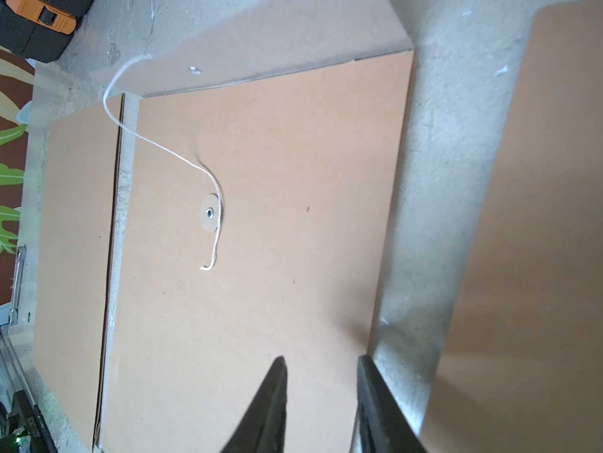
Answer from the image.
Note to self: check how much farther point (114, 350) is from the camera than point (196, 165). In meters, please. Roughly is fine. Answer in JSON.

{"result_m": 0.07}

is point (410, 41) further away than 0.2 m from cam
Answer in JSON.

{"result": false}

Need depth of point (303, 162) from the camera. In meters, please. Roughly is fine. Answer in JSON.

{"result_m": 0.14}

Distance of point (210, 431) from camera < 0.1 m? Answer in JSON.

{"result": false}

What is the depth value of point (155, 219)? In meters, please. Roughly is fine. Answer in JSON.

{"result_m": 0.22}

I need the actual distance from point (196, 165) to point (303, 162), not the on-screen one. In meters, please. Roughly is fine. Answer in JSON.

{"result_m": 0.10}

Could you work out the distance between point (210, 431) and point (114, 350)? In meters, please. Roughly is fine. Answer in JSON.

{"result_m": 0.15}

